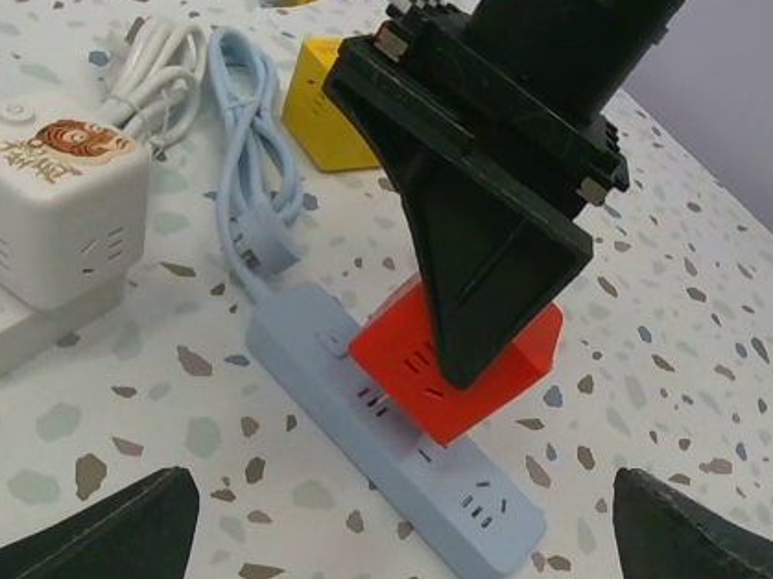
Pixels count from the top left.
For the light blue power strip located at (x=476, y=513) to have a larger x coordinate than the white cube socket located at (x=34, y=200), which way must the x-axis increase across the image: right or left?
right

Shove the white cube socket located at (x=34, y=200) away from the red cube plug located at (x=403, y=367): does it go left or right in this picture?
left

